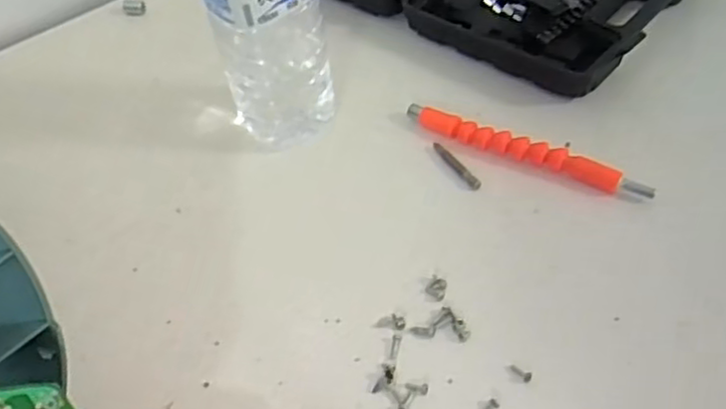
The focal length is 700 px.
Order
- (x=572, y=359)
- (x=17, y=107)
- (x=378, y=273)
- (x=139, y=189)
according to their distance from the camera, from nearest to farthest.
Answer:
(x=572, y=359) → (x=378, y=273) → (x=139, y=189) → (x=17, y=107)

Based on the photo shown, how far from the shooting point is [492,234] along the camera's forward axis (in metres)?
0.42

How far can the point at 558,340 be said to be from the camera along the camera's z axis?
0.38 m

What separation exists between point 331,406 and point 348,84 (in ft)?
0.82

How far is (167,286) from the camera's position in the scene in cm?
42.0

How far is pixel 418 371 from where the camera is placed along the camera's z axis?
0.37m

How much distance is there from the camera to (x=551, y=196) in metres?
0.44

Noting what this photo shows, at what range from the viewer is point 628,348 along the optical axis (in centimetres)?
37.2

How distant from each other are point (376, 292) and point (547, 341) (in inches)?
3.87

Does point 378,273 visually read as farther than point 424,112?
No

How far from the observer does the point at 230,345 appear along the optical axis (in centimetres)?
39.3

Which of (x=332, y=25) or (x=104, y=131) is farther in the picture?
(x=332, y=25)

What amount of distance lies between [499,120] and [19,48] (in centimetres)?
40.6

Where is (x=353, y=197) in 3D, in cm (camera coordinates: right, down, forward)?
(-0.6, -0.5, 45.6)

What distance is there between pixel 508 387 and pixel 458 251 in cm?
8.9

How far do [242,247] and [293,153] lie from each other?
0.08m

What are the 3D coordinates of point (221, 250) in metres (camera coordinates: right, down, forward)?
(-0.087, 0.029, 0.435)

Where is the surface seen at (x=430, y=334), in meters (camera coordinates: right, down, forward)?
(0.037, 0.071, 0.384)

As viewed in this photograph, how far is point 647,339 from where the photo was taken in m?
0.37

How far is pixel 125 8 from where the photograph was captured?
61.2cm

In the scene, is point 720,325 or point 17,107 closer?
point 720,325

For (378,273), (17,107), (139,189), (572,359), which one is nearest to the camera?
(572,359)

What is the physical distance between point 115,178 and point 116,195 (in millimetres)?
16
